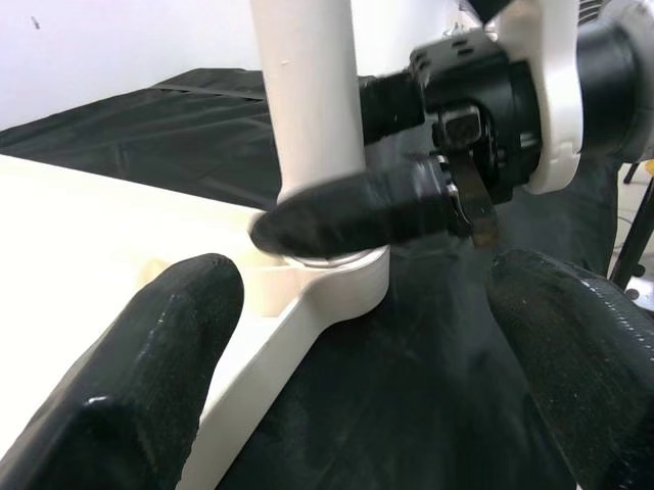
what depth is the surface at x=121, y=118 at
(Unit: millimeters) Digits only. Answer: 512
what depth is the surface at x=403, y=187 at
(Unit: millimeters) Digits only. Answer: 138
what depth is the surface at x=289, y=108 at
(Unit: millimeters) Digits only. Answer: 165
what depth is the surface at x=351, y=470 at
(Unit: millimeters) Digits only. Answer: 156
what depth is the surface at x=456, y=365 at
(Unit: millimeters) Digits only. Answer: 187
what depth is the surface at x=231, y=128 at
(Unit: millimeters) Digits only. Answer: 449
